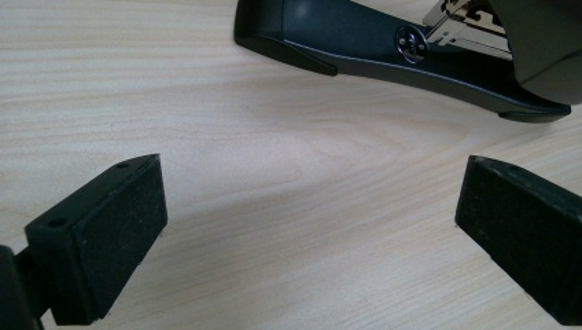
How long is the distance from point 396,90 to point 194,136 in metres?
0.130

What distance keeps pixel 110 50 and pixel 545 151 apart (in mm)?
292

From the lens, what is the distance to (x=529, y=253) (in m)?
0.073

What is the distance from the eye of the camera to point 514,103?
199 mm

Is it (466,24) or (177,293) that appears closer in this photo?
(177,293)

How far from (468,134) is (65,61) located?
0.238 meters

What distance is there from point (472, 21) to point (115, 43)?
0.188 metres

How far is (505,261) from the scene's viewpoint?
0.260ft

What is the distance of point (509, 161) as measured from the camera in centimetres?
20.6

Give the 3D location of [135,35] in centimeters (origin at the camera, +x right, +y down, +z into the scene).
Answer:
(-8.1, -6.8, 15.4)

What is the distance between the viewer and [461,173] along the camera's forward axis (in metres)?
0.190

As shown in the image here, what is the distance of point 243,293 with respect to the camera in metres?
0.133

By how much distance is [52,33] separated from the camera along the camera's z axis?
0.142 m

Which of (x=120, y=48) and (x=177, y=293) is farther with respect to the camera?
(x=120, y=48)

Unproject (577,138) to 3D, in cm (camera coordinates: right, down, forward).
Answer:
(22.6, -2.1, 23.4)

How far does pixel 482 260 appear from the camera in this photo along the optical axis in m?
0.175

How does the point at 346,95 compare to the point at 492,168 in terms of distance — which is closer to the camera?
the point at 492,168

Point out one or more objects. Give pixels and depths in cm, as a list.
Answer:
- stapler [383,52]: 17.6 cm
